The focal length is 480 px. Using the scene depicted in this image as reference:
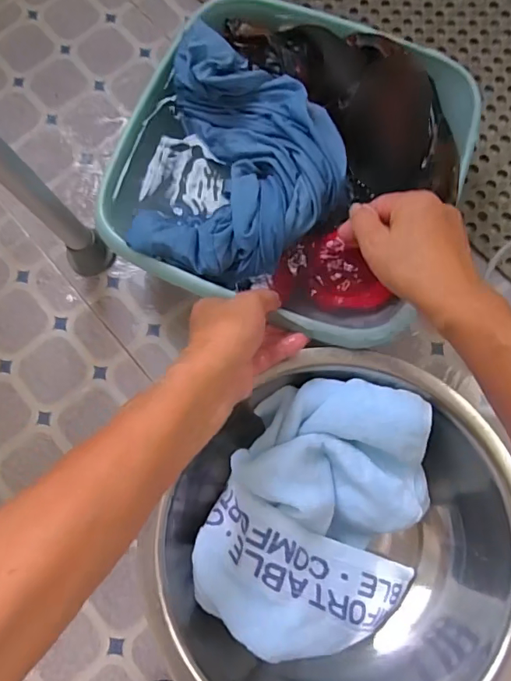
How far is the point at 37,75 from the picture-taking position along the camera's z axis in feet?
1.99

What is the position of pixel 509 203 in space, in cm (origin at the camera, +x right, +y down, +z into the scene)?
(30.0, -16.1, 56.5)

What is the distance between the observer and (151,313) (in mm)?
540

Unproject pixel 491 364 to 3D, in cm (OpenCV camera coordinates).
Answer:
(14.3, 1.4, 28.9)

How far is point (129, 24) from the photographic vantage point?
0.62 m

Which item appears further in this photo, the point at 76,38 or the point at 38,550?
the point at 76,38

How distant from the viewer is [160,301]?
0.54m

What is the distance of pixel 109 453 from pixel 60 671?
33.5 cm

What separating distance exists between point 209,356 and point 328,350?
0.15 m

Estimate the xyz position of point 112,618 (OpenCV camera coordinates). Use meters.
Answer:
(-0.139, 0.271, 0.467)

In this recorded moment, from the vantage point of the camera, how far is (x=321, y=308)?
422 millimetres

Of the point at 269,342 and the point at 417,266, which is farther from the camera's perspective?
the point at 269,342

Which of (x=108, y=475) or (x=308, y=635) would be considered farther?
(x=308, y=635)

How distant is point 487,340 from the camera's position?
0.29m

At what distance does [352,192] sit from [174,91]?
0.20 metres

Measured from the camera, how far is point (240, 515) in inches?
17.35

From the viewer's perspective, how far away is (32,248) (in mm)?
559

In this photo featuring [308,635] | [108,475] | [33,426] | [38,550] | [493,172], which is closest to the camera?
[38,550]

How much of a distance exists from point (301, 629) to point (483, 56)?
26.94 inches

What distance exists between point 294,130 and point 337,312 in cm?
16.4

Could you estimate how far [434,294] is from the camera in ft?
1.02

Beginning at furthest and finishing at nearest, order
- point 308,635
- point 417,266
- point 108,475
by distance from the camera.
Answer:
1. point 308,635
2. point 417,266
3. point 108,475

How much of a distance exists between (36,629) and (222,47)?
439 millimetres
